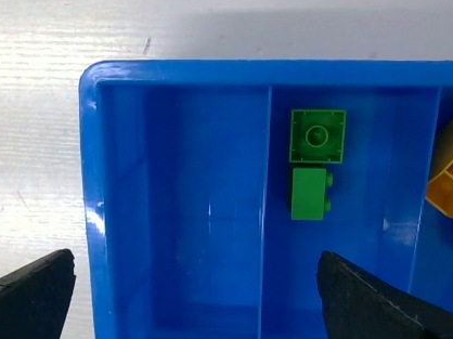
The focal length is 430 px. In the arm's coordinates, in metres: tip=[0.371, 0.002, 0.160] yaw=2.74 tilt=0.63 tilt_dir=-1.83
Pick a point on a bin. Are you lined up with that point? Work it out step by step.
Bin: pixel (102, 221)
Where the gripper would land if lowered straight down: (226, 181)
Error right in the picture ≈ -0.058 m
Error up in the picture ≈ -0.006 m
Picture right, in the arm's axes = (cos(yaw), sin(yaw)) = (cos(2.74), sin(2.74)) = (-0.920, 0.391)
Picture up, in the arm's axes = (-sin(yaw), cos(yaw)) = (-0.391, -0.920)
Move = error right × picture right + error up × picture up = -0.058 × (-0.920, 0.391) + (-0.006) × (-0.391, -0.920) = (0.056, -0.017) m
Goal = tip + move = (0.371, 0.002) + (0.056, -0.017) = (0.427, -0.015) m
Distance to move = √(0.056² + (-0.017)²) = 0.059 m
Lined up (within 0.02 m)? 0.059 ≥ 0.02, so no
